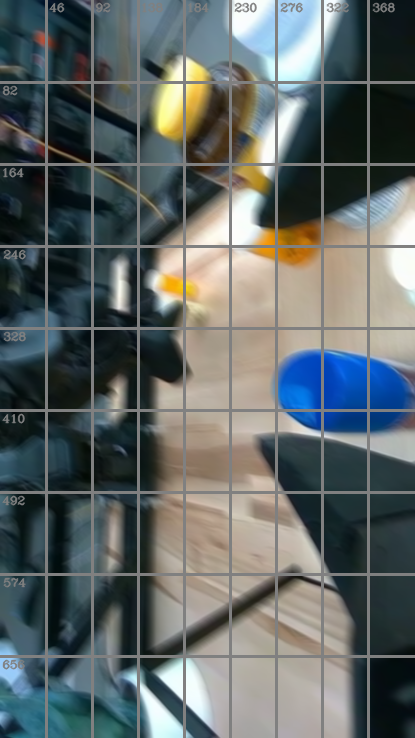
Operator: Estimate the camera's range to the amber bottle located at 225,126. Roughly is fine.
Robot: 25 cm
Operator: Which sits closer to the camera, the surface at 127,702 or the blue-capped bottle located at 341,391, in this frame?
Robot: the blue-capped bottle located at 341,391
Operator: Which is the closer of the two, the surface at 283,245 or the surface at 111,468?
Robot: the surface at 283,245
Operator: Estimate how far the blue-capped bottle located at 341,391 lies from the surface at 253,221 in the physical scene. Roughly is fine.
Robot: 16 cm
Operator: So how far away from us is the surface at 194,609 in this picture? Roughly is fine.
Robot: 46 cm
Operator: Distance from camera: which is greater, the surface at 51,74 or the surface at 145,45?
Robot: the surface at 145,45
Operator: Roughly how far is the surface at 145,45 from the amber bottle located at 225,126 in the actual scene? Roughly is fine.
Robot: 391 cm
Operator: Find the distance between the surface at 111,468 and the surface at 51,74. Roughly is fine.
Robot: 283 cm
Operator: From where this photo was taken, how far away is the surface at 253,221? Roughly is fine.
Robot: 27 cm
